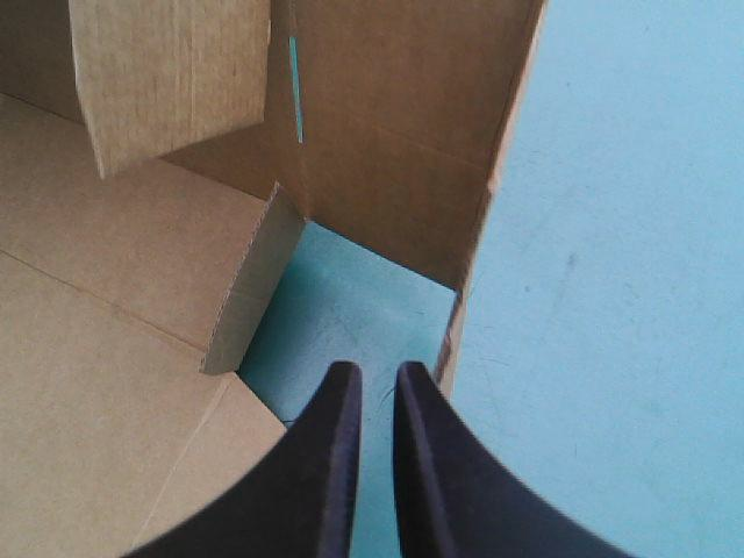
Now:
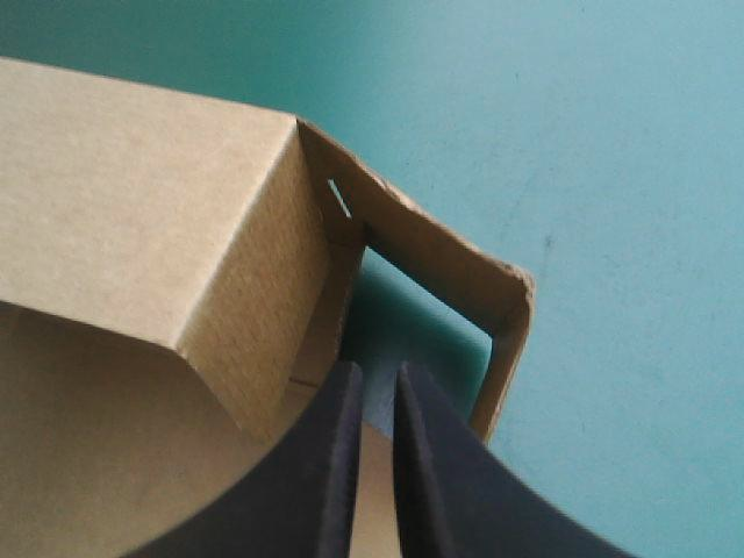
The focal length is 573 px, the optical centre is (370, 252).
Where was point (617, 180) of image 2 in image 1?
[652, 209]
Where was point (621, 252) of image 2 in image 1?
[643, 283]
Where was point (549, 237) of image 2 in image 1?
[573, 255]
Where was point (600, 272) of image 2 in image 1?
[619, 299]
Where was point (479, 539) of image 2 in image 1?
on the gripper
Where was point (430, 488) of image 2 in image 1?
on the gripper
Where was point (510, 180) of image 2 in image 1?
[544, 191]
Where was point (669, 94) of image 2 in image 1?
[718, 131]
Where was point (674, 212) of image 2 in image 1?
[704, 251]
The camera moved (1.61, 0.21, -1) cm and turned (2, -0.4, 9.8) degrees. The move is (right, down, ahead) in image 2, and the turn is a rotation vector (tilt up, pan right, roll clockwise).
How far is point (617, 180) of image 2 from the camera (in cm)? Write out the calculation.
In image 1: (652, 209)
Lens distortion: small
With the camera's turn undone = (652, 209) rotated by (-2, 0.4, -9.8) degrees = (646, 181)
Disparity in x = 646 - 617 = 29 px
Pixels from centre = 646 - 370 = 276 px
Depth = (focal length · move right - pixels from centre · move ahead) / disparity = (573 · 1.61 - 276 · (-1)) / 29 = (922.53 - (-276)) / 29 = 1198.53 / 29 = 41.3 cm
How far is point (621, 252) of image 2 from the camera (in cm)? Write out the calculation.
In image 1: (643, 283)
Lens distortion: small
With the camera's turn undone = (643, 283) rotated by (-2, 0.4, -9.8) degrees = (651, 256)
Disparity in x = 651 - 621 = 30 px
Pixels from centre = 651 - 370 = 281 px
Depth = (focal length · move right - pixels from centre · move ahead) / disparity = (573 · 1.61 - 281 · (-1)) / 30 = (922.53 - (-281)) / 30 = 1203.53 / 30 = 40.1 cm
